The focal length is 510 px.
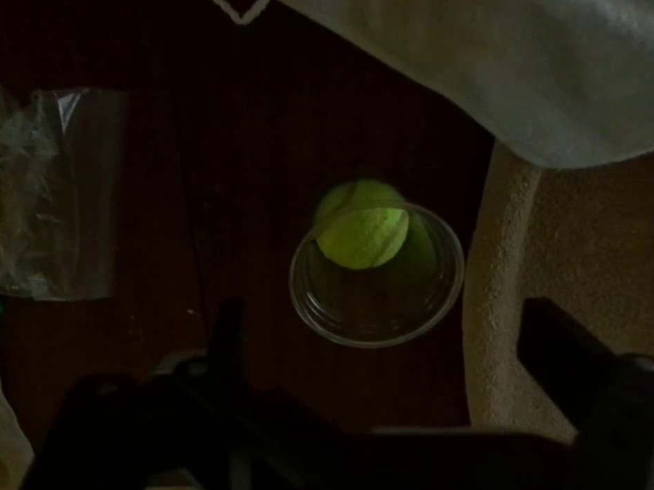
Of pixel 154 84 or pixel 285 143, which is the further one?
pixel 285 143

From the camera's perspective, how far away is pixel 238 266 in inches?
15.54

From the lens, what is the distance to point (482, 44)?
0.308 meters

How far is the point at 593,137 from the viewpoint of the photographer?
0.317 m

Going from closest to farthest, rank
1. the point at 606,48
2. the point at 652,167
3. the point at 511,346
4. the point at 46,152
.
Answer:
1. the point at 606,48
2. the point at 46,152
3. the point at 652,167
4. the point at 511,346

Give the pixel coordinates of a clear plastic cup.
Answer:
(322, 309)

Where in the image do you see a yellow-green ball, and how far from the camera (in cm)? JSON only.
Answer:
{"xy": [363, 236], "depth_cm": 31.5}

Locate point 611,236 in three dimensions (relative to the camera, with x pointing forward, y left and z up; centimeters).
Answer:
(39.2, -20.8, 0.6)

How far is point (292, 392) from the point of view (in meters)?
0.467

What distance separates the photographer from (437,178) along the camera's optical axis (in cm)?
36.6

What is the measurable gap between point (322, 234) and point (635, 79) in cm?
18.9

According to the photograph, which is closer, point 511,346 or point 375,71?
point 375,71

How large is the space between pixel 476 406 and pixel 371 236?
0.728 feet

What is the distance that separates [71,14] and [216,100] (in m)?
0.097

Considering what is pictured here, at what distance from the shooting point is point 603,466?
7.9cm

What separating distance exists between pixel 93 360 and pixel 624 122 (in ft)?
1.418

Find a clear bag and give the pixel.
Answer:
[50, 198]

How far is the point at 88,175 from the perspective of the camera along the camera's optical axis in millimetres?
331

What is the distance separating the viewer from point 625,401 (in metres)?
0.098

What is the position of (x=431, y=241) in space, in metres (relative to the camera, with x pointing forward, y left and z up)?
(0.303, -0.060, 0.002)
